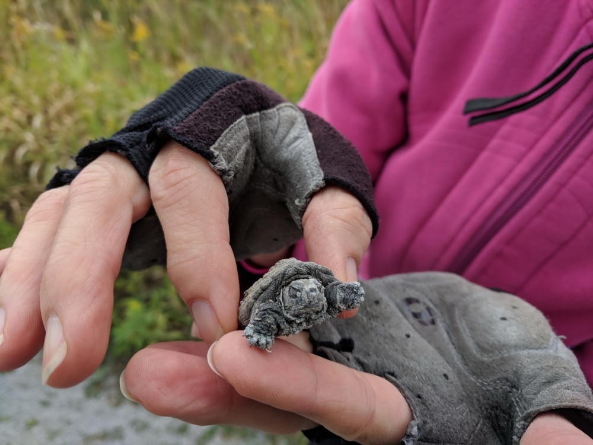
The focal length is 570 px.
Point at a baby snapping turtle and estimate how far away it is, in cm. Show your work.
Pixel: (293, 301)
Opposite edges: (239, 318), (356, 282)
Size in pixels = √((356 - 239)² + (318 - 282)²) = 122 px
Physical size ≈ 3.3 cm
Distance from the camera = focal length × physical size / size in pixels = 570 × 3.3 / 122 = 15.4 cm
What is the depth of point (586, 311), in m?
0.212
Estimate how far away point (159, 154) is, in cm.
16.7
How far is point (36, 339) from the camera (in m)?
0.150
